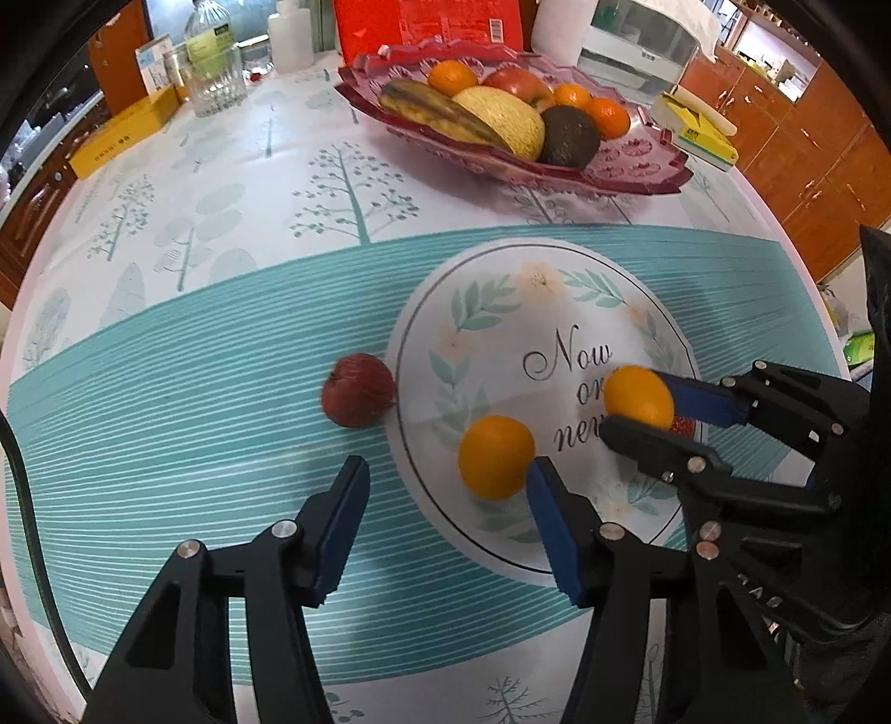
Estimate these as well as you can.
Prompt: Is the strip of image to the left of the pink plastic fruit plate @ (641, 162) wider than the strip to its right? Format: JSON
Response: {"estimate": "yes"}

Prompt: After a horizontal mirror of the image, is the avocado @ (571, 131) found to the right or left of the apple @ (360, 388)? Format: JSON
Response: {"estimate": "left"}

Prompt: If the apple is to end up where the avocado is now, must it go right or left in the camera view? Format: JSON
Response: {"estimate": "right"}

